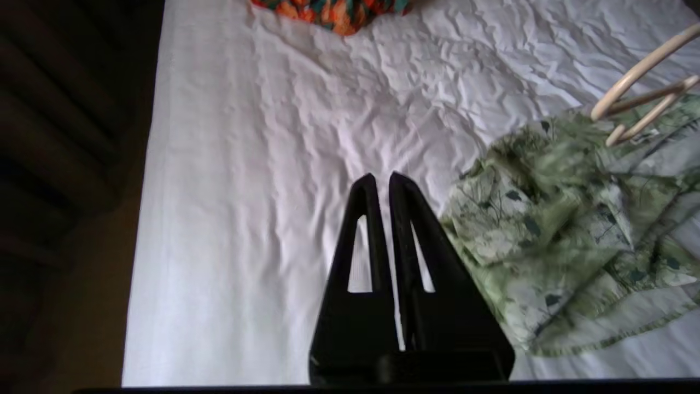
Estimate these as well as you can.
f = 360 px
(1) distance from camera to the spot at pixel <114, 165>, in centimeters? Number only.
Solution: 130.0
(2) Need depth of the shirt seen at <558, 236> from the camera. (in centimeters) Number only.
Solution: 50.0
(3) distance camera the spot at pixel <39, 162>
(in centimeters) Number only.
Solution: 100.6
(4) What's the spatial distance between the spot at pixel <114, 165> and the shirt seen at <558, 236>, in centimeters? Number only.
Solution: 143.5
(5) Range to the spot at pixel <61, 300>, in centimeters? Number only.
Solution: 109.3
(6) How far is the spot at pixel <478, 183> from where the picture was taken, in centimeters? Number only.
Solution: 52.3
